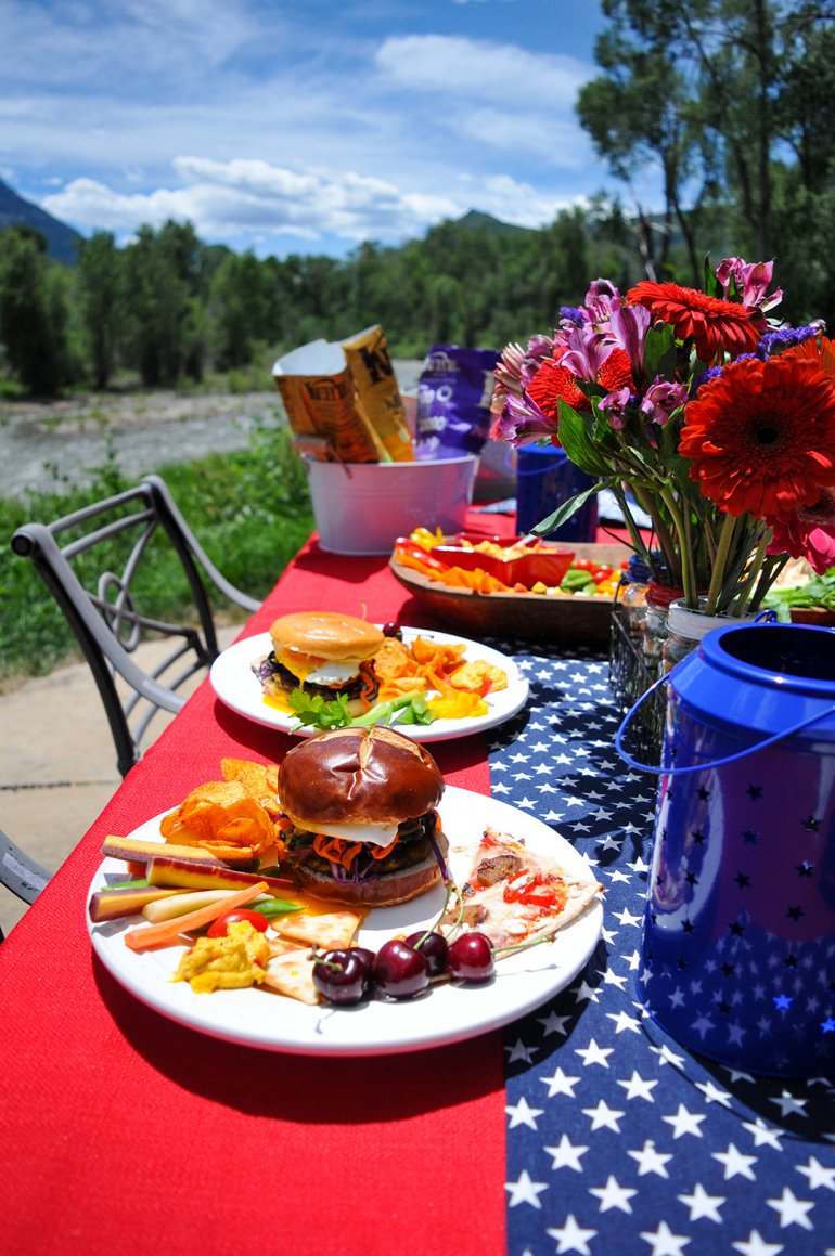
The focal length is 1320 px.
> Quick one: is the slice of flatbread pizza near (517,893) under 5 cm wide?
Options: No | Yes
No
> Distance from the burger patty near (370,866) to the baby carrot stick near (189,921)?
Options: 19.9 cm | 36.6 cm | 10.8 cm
10.8 cm
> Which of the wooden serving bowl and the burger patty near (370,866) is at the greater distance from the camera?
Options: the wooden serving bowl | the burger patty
the wooden serving bowl
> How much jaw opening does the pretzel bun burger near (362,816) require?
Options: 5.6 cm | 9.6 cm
9.6 cm
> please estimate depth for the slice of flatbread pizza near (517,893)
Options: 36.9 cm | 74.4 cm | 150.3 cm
74.4 cm
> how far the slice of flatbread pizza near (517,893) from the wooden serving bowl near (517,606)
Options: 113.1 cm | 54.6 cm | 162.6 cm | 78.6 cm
54.6 cm
